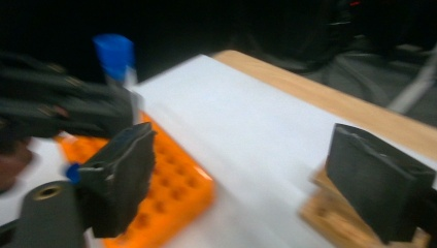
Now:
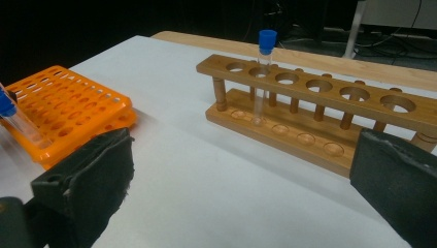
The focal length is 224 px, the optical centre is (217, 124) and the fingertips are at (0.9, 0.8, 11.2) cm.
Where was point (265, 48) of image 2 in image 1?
out of view
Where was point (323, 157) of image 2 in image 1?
out of view
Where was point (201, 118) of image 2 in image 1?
[291, 213]
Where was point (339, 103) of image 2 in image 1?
out of view
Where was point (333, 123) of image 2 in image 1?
out of view
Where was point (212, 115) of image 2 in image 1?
[309, 218]
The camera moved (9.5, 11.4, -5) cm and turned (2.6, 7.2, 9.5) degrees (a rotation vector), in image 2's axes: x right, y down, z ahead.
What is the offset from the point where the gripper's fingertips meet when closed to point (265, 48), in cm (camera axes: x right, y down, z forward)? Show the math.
In image 1: out of view, so can't triangulate
Depth by eye ≈ 21.1 cm
Right of the camera = (x - centre x) * depth / focal length = (265 - 217) * 21.1 / 224 = 4.5 cm
Down from the camera = (y - centre y) * depth / focal length = (48 - 124) * 21.1 / 224 = -7.2 cm
Offset = (right, down, depth) - fingertips = (4.5, -7.2, 21.1) - (0.9, 0.8, 11.2) = (3.6, -8.0, 9.9) cm
Would closing now pinch that exact spot? no
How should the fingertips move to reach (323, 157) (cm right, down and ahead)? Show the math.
In image 1: out of view, so can't triangulate
Depth by eye ≈ 23.0 cm
Right of the camera = (x - centre x) * depth / focal length = (323 - 217) * 23.0 / 224 = 10.9 cm
Down from the camera = (y - centre y) * depth / focal length = (157 - 124) * 23.0 / 224 = 3.4 cm
Offset = (right, down, depth) - fingertips = (10.9, 3.4, 23.0) - (0.9, 0.8, 11.2) = (10.0, 2.6, 11.8) cm
Would closing now pinch that exact spot? no
